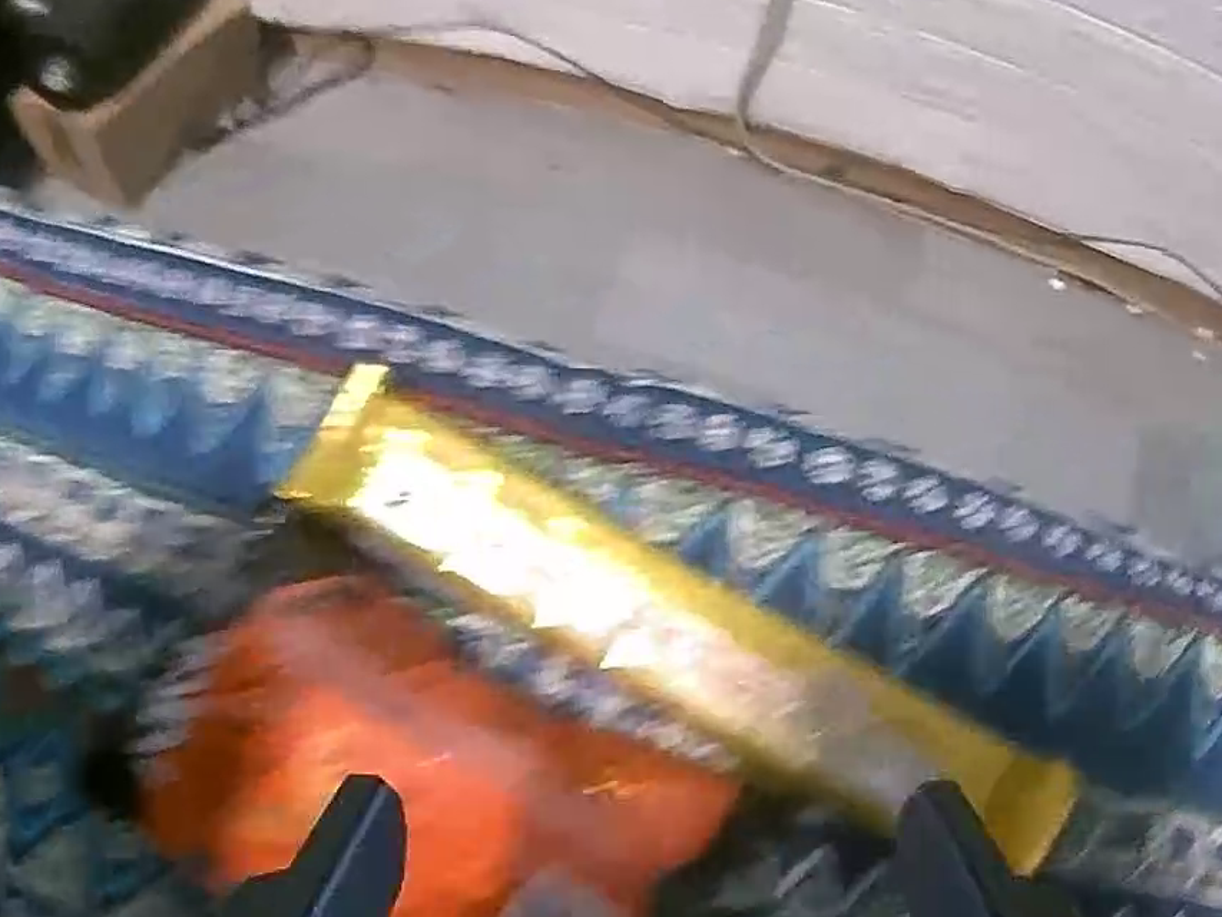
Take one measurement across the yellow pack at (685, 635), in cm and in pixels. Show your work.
Real size: about 3.2 cm
Opposite edges: (649, 699), (717, 582)
Apparent size = sqrt((717 - 649)^2 + (699 - 582)^2) = 135 px
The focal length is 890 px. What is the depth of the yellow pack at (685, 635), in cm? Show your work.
Depth = focal length * real size / apparent size = 890 * 3.2 / 135 = 21.1 cm
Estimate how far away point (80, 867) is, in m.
0.21
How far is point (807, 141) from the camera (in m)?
0.74
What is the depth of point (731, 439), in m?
0.23
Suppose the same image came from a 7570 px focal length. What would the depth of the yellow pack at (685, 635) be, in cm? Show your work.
Depth = focal length * real size / apparent size = 7570 * 3.2 / 135 = 179.4 cm
